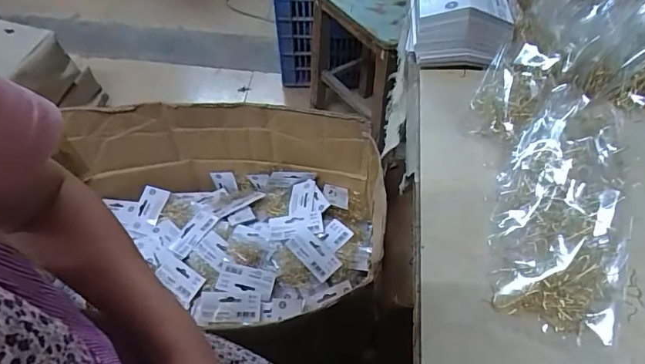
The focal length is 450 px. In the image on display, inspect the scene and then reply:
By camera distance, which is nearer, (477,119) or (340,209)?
(477,119)

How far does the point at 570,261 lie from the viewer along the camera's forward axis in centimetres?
31.1

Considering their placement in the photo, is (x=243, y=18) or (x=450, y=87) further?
(x=243, y=18)

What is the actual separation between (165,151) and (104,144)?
10.7cm

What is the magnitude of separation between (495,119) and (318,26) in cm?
99.6

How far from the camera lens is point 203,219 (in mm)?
904

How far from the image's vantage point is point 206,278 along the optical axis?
0.818m

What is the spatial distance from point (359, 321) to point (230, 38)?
139.5 centimetres

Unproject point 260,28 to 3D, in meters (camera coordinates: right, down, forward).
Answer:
(-0.243, -0.608, 1.827)

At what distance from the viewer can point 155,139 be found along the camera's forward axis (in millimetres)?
910

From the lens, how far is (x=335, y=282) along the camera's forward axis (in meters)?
0.786

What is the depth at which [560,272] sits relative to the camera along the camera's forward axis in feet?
1.012

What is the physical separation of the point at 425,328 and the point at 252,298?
1.717ft

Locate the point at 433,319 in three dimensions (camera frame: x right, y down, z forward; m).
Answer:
(0.078, 0.097, 0.305)

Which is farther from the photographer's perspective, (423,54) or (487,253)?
(423,54)

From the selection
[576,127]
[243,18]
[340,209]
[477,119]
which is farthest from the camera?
[243,18]

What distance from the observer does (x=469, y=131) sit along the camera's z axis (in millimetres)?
426

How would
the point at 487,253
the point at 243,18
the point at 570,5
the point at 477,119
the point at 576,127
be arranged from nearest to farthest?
the point at 487,253
the point at 576,127
the point at 477,119
the point at 570,5
the point at 243,18

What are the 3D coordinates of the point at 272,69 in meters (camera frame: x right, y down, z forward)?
(-0.179, -0.411, 1.676)

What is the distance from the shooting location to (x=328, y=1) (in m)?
1.187

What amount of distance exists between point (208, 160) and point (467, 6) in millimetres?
660

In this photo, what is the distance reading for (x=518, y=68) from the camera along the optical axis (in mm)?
434

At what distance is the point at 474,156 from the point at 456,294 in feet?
0.474
